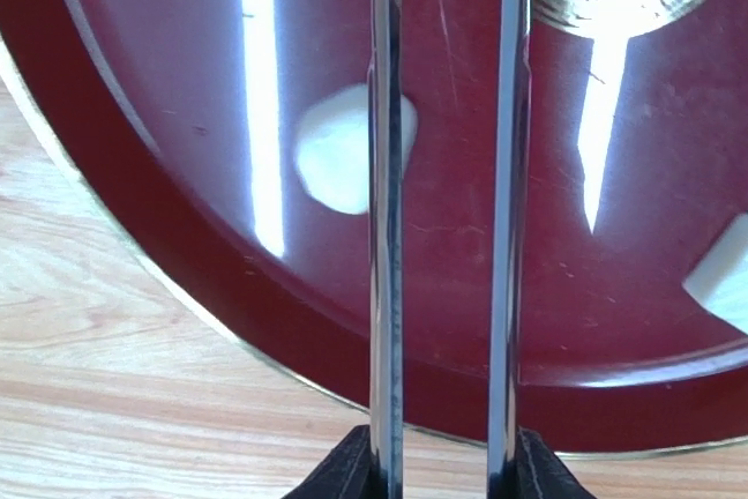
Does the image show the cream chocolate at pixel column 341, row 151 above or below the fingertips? The cream chocolate at pixel column 341, row 151 appears above the fingertips in the image.
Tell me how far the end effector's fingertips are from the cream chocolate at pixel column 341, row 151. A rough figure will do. The cream chocolate at pixel column 341, row 151 is 8 cm away.
